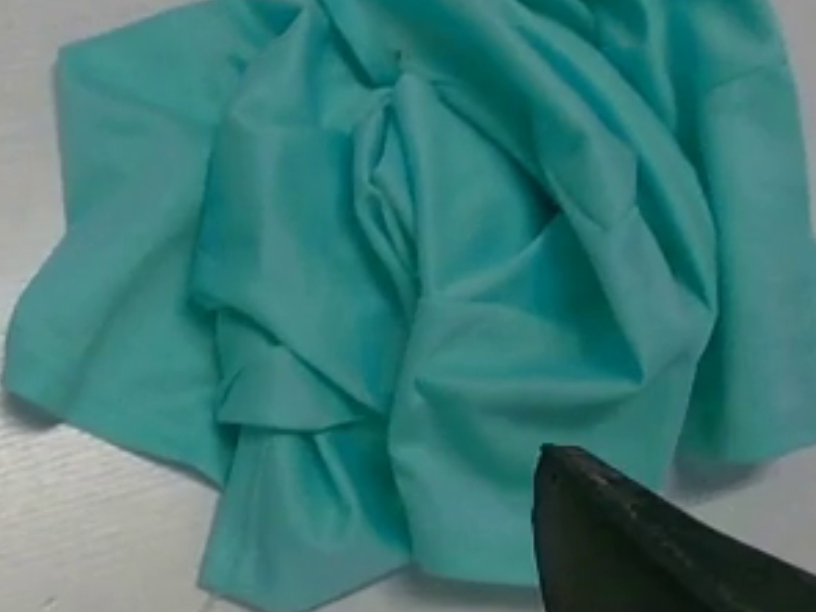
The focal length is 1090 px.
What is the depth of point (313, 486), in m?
0.370
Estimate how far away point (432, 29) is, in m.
0.397
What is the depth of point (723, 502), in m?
0.435
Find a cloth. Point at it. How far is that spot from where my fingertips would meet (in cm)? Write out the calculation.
Where the fingertips would meet: pixel (227, 468), depth ~ 14.9 cm
Cloth: pixel (438, 209), depth ~ 36.3 cm
Forward = object depth - fingertip depth = 36.3 - 14.9 = 21.4 cm
Right of the fingertips ~ 6.3 cm
Down from the fingertips ~ -6.2 cm
Total distance = sqrt(forward**2 + right**2 + down**2) = sqrt(21.4**2 + 6.3**2 + (-6.2)**2) = 23.2 cm
